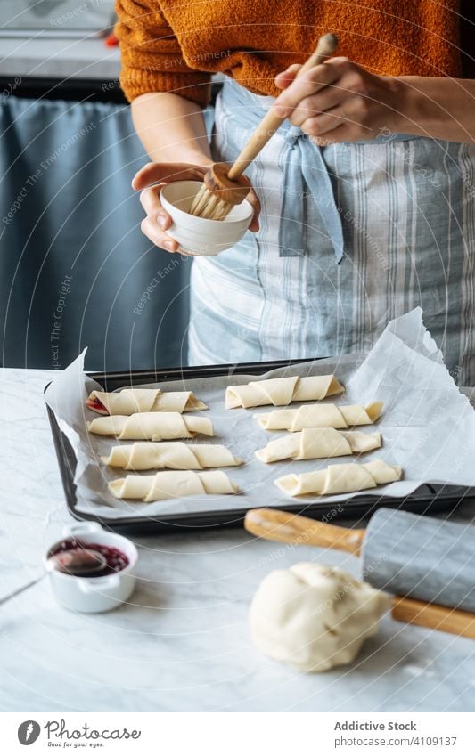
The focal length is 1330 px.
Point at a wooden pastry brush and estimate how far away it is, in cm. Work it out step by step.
Pixel: (233, 178)
Opposite edges: (200, 217), (332, 34)
Apparent span = sqrt((332 - 200)^2 + (217 - 34)^2) = 226 px
Actual span: about 23.2 cm
Distance = focal length * actual span / apparent span = 1330 * 23.2 / 226 = 136.5 cm
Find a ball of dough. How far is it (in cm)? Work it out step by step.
Pixel: (315, 615)
Opposite edges: (250, 619), (388, 606)
Apparent span = sqrt((388 - 250)^2 + (619 - 606)^2) = 139 px
Actual span: about 11.5 cm
Distance = focal length * actual span / apparent span = 1330 * 11.5 / 139 = 110.0 cm
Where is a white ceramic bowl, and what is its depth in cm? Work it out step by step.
Pixel: (202, 227)
Opposite edges: (160, 199), (239, 239)
Apparent span = sqrt((239 - 160)^2 + (239 - 199)^2) = 89 px
Actual span: about 9.2 cm
Distance = focal length * actual span / apparent span = 1330 * 9.2 / 89 = 137.5 cm
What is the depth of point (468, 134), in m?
1.454
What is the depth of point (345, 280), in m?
1.585
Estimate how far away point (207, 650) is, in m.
1.127
